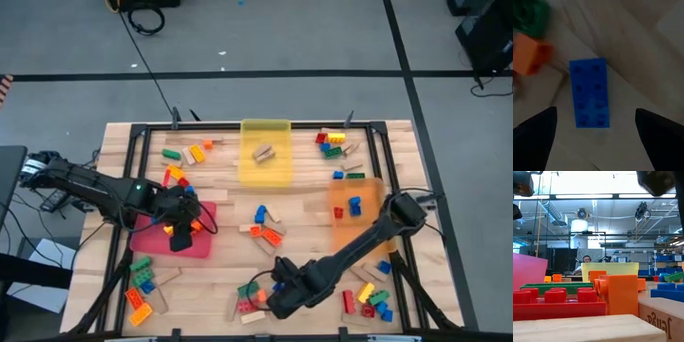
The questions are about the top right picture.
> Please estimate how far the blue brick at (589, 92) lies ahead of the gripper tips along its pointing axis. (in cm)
3.5 centimetres.
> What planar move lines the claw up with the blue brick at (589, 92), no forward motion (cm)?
0.5 centimetres left, 0.0 centimetres up.
